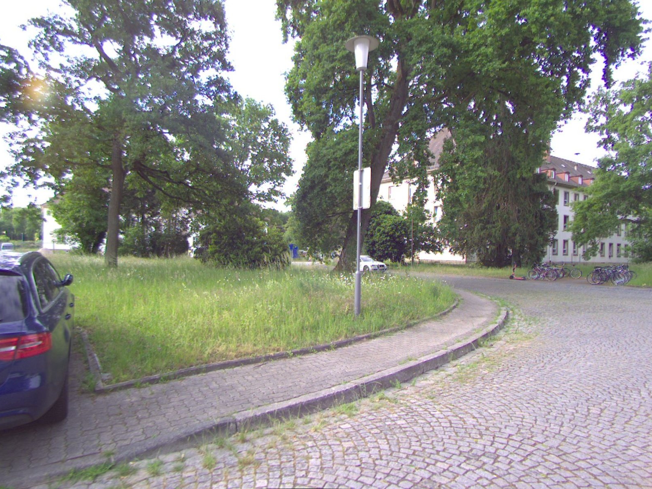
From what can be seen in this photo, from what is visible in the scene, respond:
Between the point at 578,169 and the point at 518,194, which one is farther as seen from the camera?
the point at 578,169

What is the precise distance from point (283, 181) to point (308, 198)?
748 inches

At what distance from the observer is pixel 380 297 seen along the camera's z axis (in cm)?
897

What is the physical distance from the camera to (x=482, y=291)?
15681 mm

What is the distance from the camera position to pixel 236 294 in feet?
24.0

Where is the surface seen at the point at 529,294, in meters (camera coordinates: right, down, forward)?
(7.69, 1.81, 15.61)

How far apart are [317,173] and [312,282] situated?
34.4 ft

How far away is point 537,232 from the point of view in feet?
110

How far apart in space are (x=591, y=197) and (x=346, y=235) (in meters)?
32.9

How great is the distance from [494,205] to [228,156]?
90.6 feet

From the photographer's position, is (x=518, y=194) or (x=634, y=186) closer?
(x=518, y=194)

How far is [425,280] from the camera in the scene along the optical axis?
1210 cm

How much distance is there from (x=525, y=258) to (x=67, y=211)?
4275 centimetres

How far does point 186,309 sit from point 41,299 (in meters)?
3.51

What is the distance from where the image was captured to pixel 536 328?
8439mm

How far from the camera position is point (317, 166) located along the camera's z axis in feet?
61.4

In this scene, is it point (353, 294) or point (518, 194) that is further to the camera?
point (518, 194)

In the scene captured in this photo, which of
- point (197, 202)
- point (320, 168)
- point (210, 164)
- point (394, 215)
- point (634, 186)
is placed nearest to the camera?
point (320, 168)

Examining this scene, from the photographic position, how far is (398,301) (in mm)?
9136

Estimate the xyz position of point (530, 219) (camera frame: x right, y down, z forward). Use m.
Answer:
(16.71, -1.98, 33.67)

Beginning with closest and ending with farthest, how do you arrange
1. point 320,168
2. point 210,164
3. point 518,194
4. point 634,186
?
point 320,168
point 210,164
point 518,194
point 634,186

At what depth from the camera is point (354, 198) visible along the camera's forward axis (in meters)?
7.90

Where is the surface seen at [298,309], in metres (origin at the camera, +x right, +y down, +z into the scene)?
(-0.51, 1.14, 7.20)
